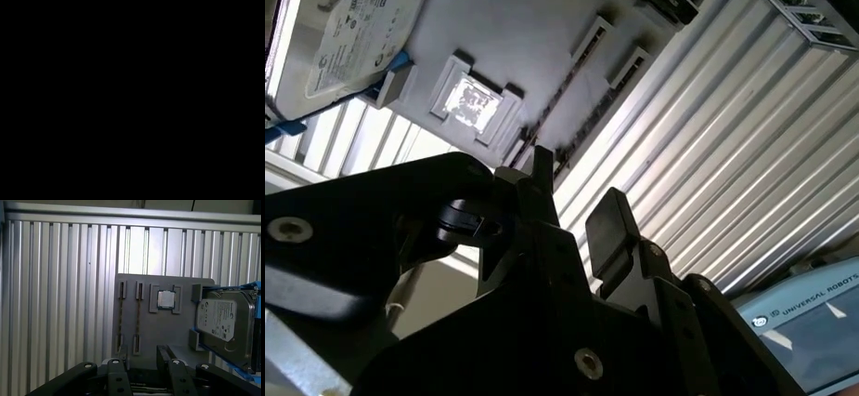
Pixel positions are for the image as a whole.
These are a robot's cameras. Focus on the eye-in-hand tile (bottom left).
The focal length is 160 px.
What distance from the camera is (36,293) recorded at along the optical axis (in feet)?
1.10

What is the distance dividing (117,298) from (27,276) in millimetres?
196

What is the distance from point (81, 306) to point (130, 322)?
10.7 centimetres

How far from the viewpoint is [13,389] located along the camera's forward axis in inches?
13.62

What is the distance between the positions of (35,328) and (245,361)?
37.3cm

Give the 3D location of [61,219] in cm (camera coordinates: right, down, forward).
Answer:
(-14.2, -16.7, 33.0)

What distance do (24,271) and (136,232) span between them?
24.8 cm

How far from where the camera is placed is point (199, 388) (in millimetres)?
105

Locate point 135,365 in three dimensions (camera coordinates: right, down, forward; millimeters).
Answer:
(9, 135, 332)

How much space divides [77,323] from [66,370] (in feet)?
0.34

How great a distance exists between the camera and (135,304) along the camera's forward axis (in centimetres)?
33.1

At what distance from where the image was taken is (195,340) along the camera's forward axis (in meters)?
0.31

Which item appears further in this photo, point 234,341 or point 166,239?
point 166,239

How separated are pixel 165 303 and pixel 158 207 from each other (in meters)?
0.20

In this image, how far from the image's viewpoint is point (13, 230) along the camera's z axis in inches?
13.05

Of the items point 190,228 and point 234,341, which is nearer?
point 234,341

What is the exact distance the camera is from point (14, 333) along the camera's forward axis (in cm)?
34.0

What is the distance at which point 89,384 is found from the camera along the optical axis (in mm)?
100

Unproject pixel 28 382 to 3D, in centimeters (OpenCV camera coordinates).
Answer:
(-22.3, 18.0, 34.6)

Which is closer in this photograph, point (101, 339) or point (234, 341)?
point (234, 341)

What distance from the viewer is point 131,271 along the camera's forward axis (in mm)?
336
